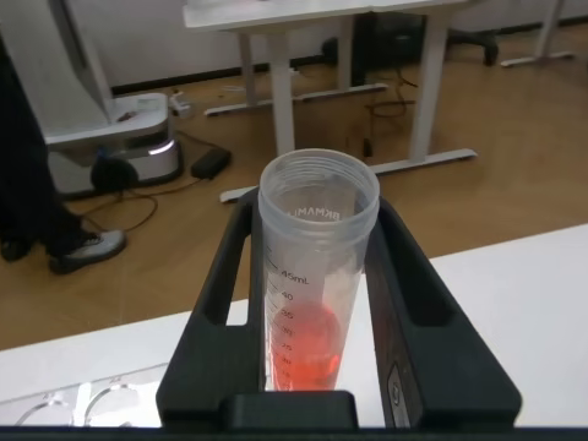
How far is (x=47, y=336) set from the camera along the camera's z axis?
46.15 inches

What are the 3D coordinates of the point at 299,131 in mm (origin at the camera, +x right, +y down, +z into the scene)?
(28, -484, 2162)

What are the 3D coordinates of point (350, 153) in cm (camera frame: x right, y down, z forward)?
(27.7, -32.7, 195.0)

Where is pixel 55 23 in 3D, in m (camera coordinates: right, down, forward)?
(-0.872, -0.719, 1.399)

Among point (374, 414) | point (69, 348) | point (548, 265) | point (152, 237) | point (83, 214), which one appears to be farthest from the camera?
point (83, 214)

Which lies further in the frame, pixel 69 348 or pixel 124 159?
pixel 124 159

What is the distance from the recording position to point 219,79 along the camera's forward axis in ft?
9.715

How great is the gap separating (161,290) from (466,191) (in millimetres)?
1255

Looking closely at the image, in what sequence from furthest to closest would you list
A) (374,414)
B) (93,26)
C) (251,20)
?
(93,26) → (251,20) → (374,414)

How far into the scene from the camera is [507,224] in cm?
148.2

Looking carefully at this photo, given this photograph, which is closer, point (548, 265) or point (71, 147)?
point (548, 265)

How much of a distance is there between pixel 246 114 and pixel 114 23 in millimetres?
1166

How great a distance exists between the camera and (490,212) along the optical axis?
1.539 meters

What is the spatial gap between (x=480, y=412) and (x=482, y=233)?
1.519 meters

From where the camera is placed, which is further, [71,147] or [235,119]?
[235,119]

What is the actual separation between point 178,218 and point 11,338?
2.266 feet

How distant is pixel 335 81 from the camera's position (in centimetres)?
275.6

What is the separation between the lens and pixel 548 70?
266.3 centimetres

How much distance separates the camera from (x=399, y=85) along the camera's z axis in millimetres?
2618

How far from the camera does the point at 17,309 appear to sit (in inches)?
49.52

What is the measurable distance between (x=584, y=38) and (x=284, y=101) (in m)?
3.035

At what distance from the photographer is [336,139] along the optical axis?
207.4cm

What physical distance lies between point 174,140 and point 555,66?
2576mm
